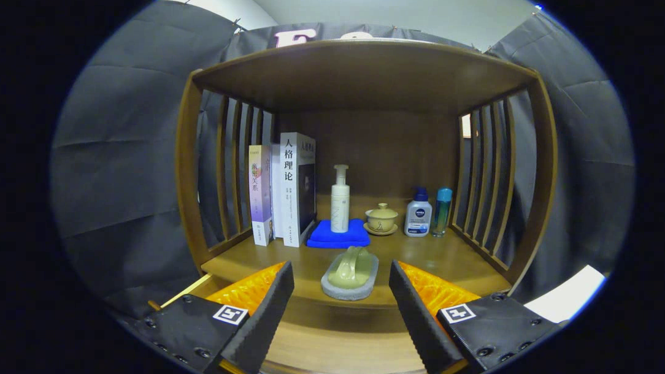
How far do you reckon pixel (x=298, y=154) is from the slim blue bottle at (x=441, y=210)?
about 359 millimeters
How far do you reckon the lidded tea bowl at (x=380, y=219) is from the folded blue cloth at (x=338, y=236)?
about 112 millimeters
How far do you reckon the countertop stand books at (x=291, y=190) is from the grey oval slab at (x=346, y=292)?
about 240 millimeters
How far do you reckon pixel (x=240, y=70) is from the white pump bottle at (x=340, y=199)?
about 363 millimeters
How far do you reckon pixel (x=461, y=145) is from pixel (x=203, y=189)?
about 1080 millimeters
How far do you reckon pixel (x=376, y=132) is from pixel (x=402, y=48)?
about 345 millimeters
